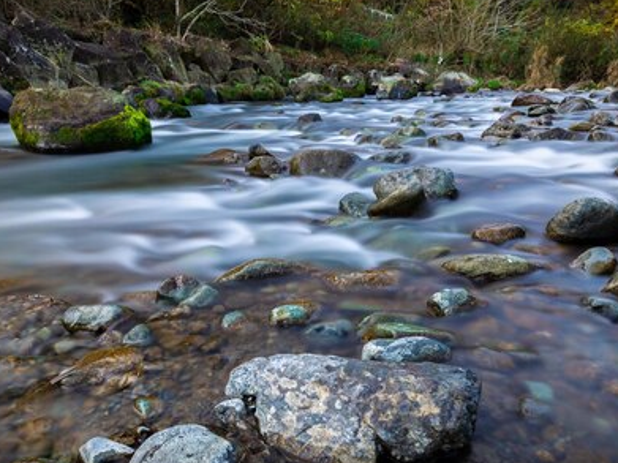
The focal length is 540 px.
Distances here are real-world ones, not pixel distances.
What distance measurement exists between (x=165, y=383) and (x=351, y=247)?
1723 mm

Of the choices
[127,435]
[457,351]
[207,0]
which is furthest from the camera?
[207,0]

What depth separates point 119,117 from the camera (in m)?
6.34

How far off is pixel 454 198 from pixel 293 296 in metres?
2.17

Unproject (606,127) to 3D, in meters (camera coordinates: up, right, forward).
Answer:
(1.33, 3.78, 7.19)

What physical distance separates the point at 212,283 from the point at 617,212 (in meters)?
2.21

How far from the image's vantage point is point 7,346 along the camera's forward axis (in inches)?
78.8

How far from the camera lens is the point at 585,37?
59.7 feet

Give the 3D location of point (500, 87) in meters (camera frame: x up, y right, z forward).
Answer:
(4.48, 5.93, 17.33)

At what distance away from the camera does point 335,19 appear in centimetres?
2047

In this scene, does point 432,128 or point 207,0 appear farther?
point 207,0

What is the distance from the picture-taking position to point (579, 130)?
6.92m

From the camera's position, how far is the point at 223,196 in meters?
4.62

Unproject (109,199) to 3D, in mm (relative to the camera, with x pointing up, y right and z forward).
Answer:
(270, -1708, 4534)

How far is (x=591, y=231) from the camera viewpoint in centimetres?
305

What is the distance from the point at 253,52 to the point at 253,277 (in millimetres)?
14385

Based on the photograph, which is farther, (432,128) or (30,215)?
(432,128)

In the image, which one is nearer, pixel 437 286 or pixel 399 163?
pixel 437 286

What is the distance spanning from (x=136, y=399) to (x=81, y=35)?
12651 mm

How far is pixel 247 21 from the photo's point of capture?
15423mm

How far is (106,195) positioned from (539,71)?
16.2 m

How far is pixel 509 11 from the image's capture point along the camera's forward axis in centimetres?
2123

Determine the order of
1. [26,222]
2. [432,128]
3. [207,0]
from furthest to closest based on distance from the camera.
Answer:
1. [207,0]
2. [432,128]
3. [26,222]
